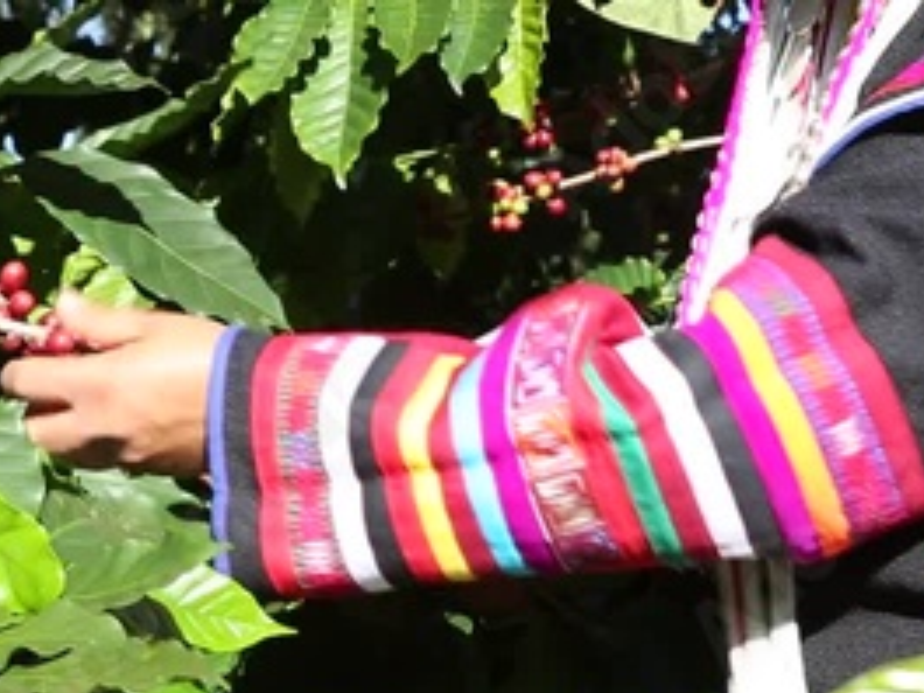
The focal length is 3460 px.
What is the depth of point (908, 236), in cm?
160.4
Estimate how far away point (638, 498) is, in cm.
161.0
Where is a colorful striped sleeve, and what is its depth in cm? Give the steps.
Position in the image: (561, 442)
Edges: (211, 470), (904, 414)
Size in the image = √((904 - 211)² + (470 - 414)²) = 695 px
Actual size ≈ 32.5 cm
Distance from the camera = focal length · actual size / size in the image = 3460 · 32.5 / 695 = 161.8 cm
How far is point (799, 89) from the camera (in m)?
1.819
